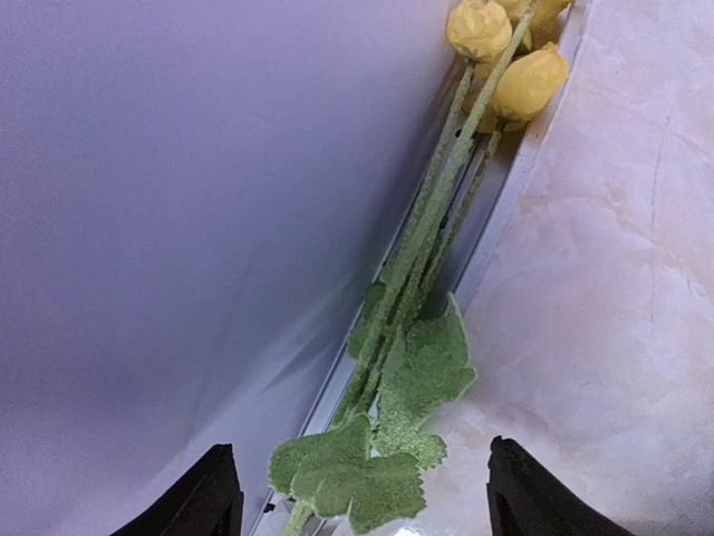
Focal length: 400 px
The estimated depth of pixel [195, 310] from the camera is 9.2 centimeters.
From the viewpoint of this photo, pixel [414, 337] is 13.1 centimeters away.
For pixel [133, 261] versus pixel [607, 447], closer to the camera is pixel [133, 261].
Pixel [507, 248] lies at roughly 12.2 centimeters from the camera.
Looking at pixel [248, 428] and pixel [306, 182], the one further back is pixel [248, 428].
Pixel [248, 428] and pixel [507, 248] are 11.5 centimeters apart.
